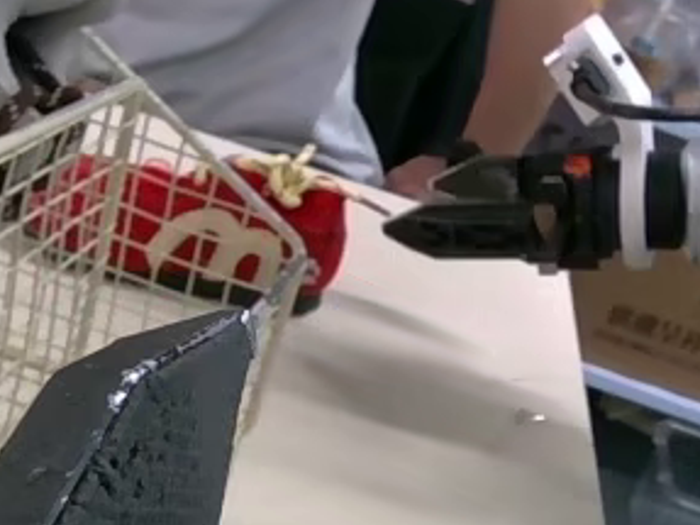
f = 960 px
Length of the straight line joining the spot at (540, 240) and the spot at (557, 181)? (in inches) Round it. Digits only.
1

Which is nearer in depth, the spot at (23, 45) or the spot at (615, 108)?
spot at (23, 45)

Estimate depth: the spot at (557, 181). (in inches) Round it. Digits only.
18

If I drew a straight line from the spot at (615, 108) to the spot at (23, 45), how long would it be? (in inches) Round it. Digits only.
10

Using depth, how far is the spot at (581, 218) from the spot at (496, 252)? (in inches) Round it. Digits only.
2

